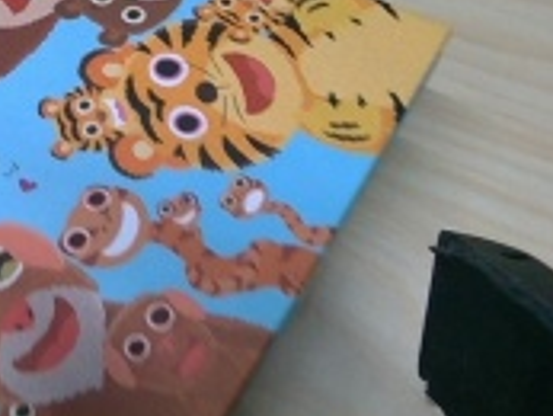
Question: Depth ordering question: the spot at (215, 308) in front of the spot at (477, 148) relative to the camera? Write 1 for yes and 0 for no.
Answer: 1

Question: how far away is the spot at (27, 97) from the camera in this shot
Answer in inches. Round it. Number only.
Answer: 6

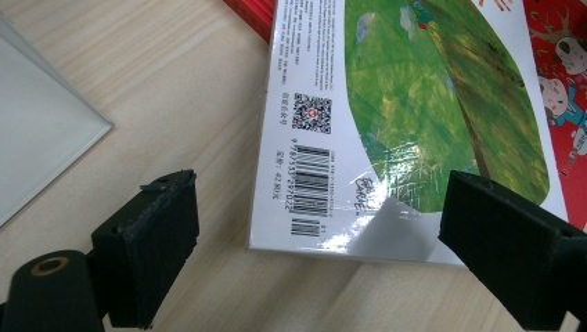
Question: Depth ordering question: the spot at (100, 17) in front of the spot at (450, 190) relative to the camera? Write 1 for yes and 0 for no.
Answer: 0

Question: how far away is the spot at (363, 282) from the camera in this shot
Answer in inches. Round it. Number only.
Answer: 5

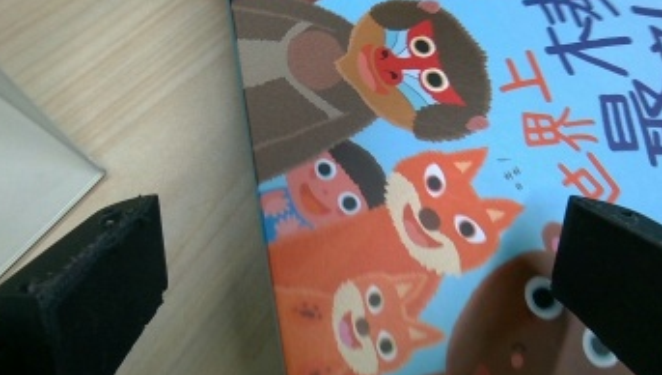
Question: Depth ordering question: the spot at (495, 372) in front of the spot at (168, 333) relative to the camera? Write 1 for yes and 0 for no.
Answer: 1

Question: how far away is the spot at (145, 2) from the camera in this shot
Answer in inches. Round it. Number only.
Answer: 6

